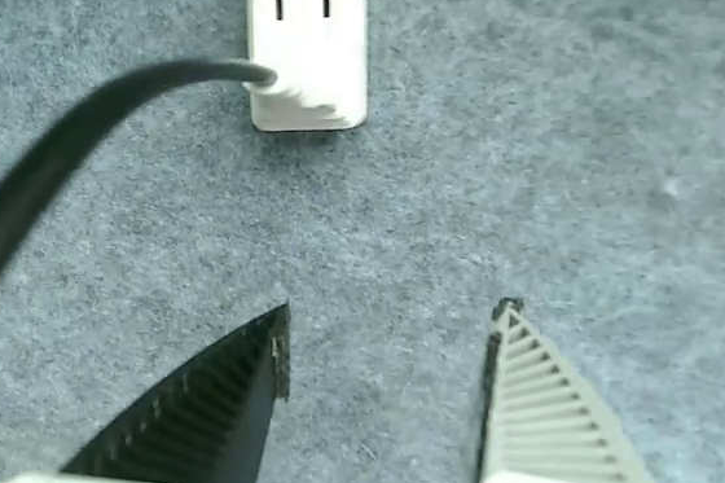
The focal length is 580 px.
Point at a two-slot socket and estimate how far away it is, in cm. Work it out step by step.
Pixel: (306, 31)
Edge pixels: (247, 26), (367, 26)
Span in pixels = 367 − 247 = 120 px
Physical span ≈ 2.9 cm
Distance = focal length × physical span ÷ span in pixels = 580 × 2.9 ÷ 120 = 14.0 cm
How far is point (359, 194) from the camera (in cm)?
17.3
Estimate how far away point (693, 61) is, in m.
0.15
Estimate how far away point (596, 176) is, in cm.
16.0
